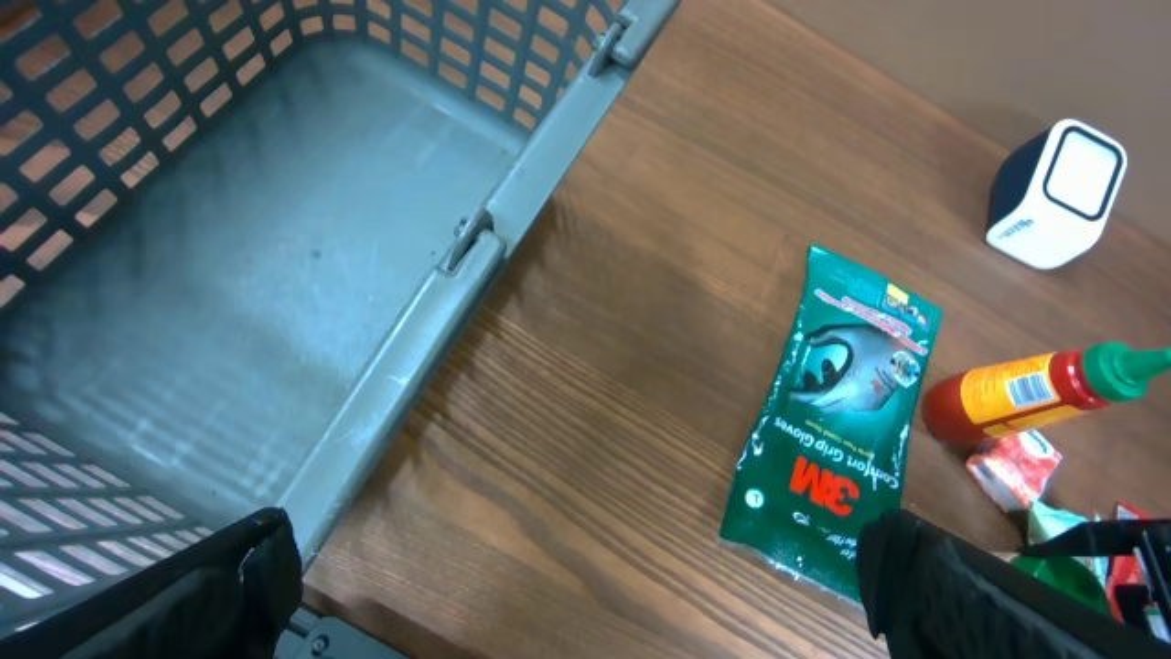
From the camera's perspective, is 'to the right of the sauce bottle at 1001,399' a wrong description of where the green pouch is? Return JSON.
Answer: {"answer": "yes"}
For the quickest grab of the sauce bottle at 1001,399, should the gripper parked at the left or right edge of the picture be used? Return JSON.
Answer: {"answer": "right"}
